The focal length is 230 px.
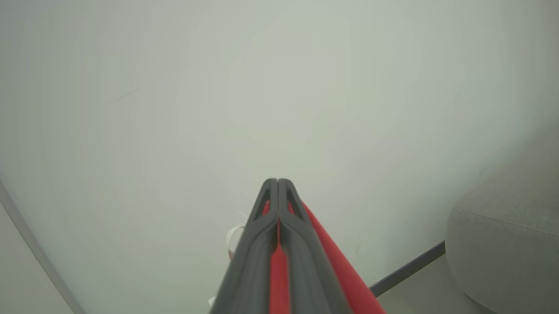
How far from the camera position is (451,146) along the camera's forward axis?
32.51 inches

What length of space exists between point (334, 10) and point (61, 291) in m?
1.091

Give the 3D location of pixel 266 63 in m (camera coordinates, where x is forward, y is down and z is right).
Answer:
(0.665, -0.263, -0.036)

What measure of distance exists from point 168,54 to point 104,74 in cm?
16.4

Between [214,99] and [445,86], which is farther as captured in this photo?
[445,86]

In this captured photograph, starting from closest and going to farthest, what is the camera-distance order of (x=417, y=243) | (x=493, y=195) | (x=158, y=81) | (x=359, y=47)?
(x=493, y=195), (x=158, y=81), (x=359, y=47), (x=417, y=243)

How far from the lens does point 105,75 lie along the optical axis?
0.582 m

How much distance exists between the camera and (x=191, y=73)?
2.055 feet

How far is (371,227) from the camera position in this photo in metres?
0.785

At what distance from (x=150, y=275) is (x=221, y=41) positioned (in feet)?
2.287

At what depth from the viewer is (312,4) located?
67.5 centimetres

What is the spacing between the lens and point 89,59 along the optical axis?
22.46 inches

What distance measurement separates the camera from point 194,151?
0.651 m

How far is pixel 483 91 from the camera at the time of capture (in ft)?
2.698

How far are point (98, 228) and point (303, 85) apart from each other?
27.73 inches

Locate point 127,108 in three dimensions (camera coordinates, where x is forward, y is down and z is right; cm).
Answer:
(60.1, -12.5, -39.2)

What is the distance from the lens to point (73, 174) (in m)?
0.596

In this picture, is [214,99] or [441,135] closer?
[214,99]

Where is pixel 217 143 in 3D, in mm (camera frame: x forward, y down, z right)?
(660, -37, -175)

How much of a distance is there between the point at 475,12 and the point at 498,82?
0.888ft

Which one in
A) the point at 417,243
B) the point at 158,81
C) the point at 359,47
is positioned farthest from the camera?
the point at 417,243

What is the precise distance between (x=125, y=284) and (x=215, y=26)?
76.6 cm

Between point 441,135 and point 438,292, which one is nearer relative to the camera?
point 438,292
